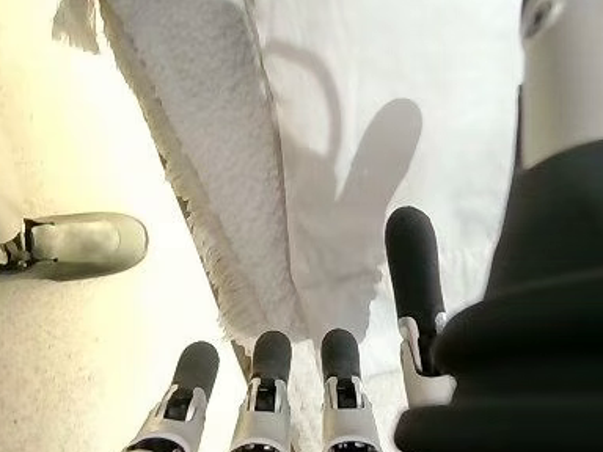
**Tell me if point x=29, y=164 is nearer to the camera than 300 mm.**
nope

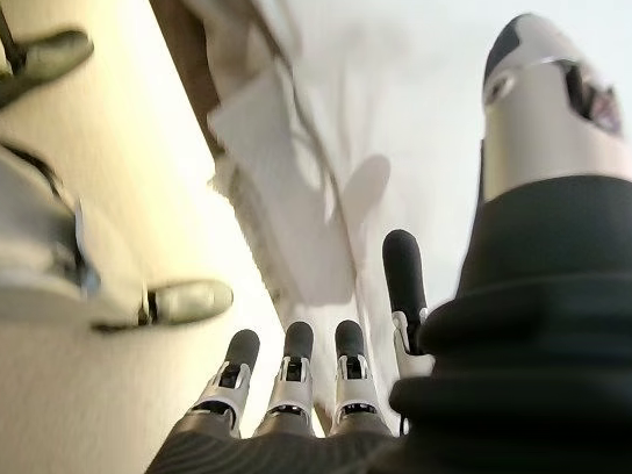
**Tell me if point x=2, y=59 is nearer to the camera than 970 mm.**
yep

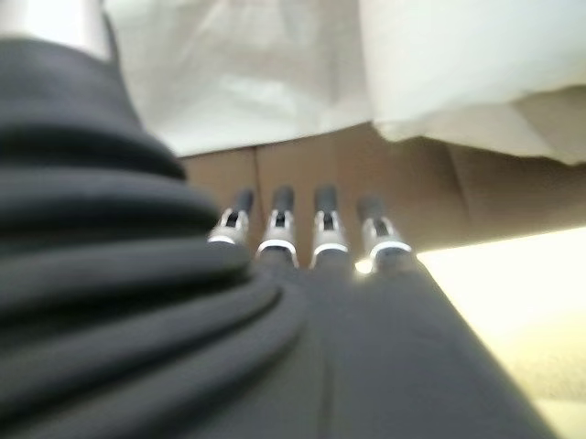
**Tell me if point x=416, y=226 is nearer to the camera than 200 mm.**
nope

